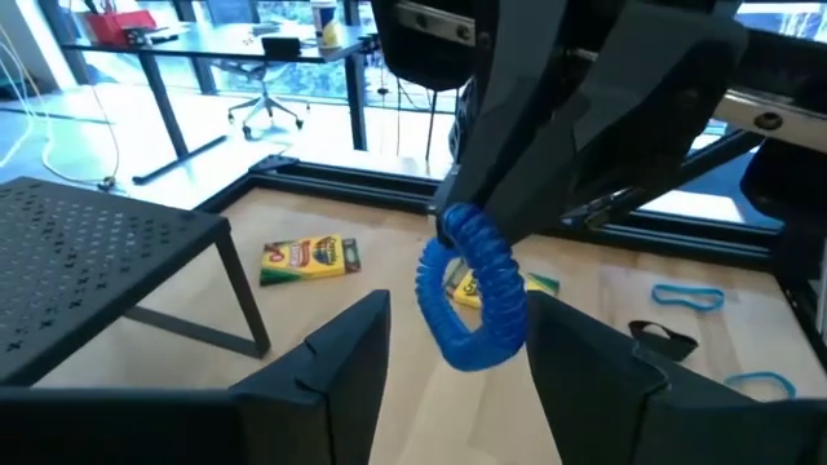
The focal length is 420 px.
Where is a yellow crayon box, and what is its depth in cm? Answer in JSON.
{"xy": [312, 257], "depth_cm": 50.6}
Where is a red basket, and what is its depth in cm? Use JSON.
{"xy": [107, 25], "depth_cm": 206.1}
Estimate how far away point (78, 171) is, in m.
2.582
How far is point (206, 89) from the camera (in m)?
3.627
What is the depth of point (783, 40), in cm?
11.0
